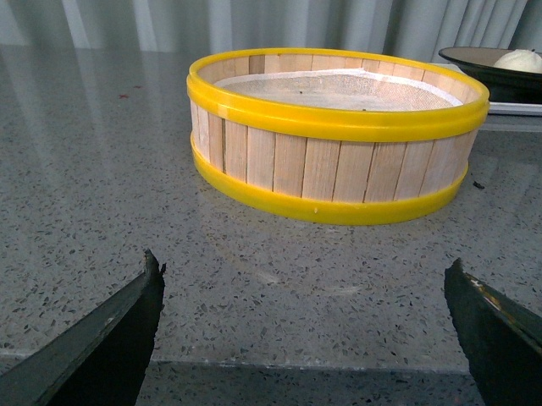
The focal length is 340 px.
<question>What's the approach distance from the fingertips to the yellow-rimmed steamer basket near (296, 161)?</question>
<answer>9.4 centimeters.</answer>
